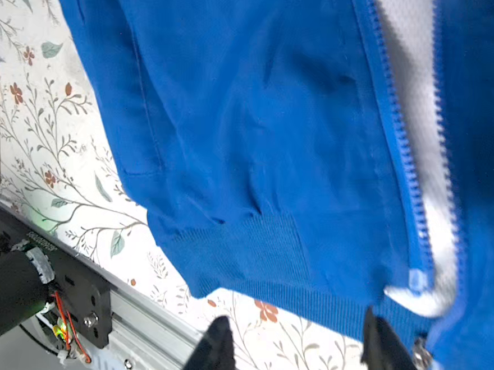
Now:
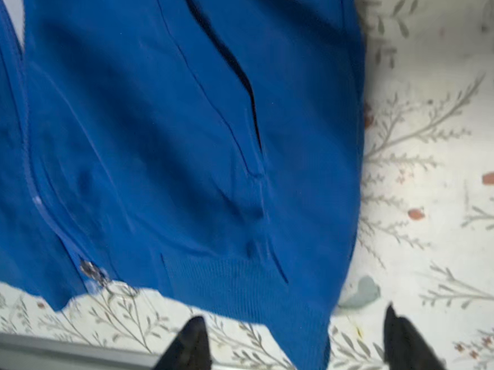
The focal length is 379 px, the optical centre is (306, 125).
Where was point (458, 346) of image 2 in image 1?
out of view
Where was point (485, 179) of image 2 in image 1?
out of view
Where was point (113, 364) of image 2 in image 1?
out of view
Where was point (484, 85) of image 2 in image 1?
out of view
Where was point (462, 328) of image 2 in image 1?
out of view
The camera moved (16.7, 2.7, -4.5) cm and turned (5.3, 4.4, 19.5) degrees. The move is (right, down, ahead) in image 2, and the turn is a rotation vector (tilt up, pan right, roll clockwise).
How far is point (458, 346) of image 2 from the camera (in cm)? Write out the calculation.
Same point in image 1: out of view, so can't triangulate
Depth by eye ≈ 18.4 cm
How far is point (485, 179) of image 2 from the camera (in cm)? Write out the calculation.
Same point in image 1: out of view, so can't triangulate
Depth by eye ≈ 16.1 cm
